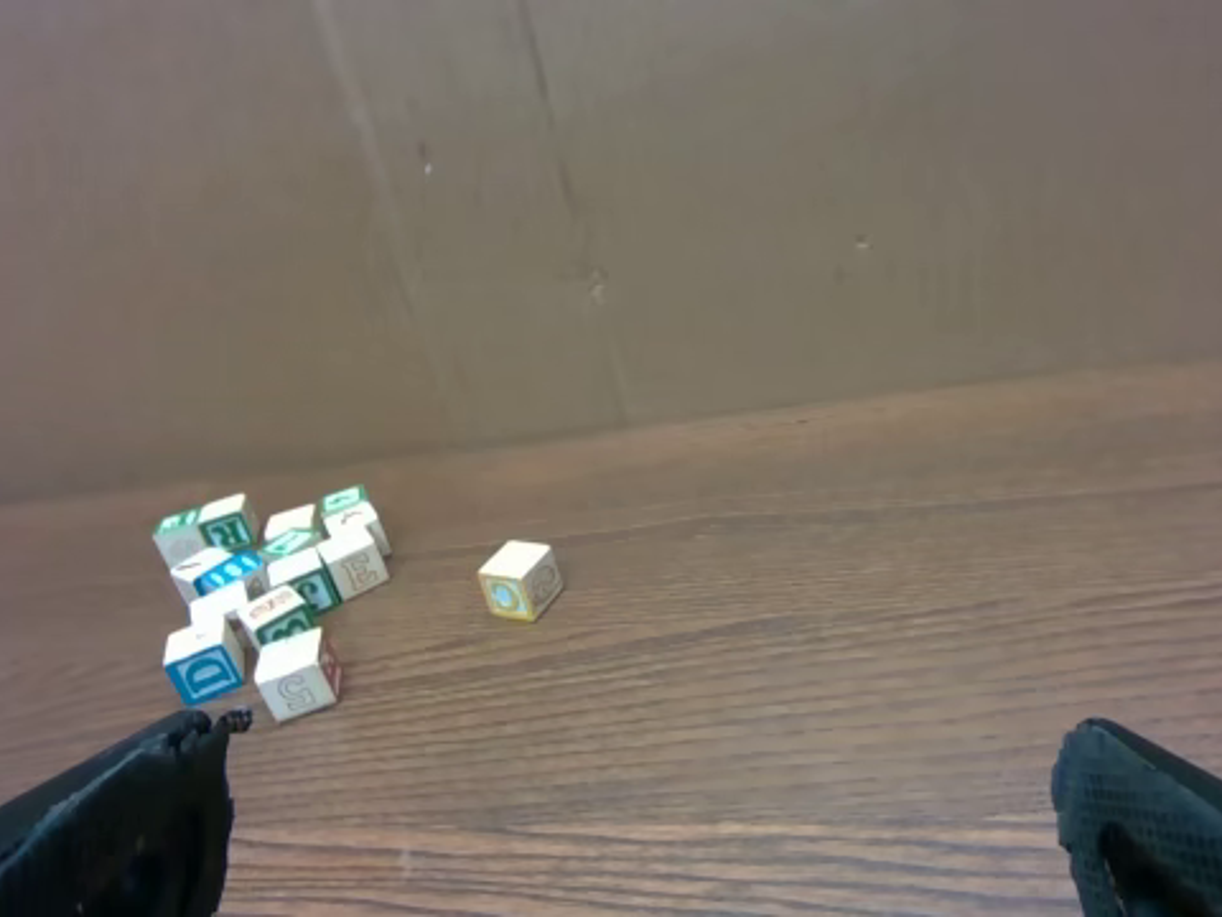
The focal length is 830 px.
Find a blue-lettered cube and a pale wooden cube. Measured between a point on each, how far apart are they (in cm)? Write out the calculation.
Blue-lettered cube: at (202, 663), depth ≈ 43.0 cm
Pale wooden cube: at (520, 576), depth ≈ 43.3 cm
Gap in the image plane ≈ 17.3 cm
Depth gap = 43.3 - 43.0 = 0.3 cm
Distance = sqrt(gap in the image plane^2 + depth gap^2) = sqrt(17.3^2 + 0.3^2) = 17.3 cm
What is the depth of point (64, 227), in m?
0.663
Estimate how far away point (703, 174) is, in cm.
55.9
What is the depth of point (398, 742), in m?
0.379
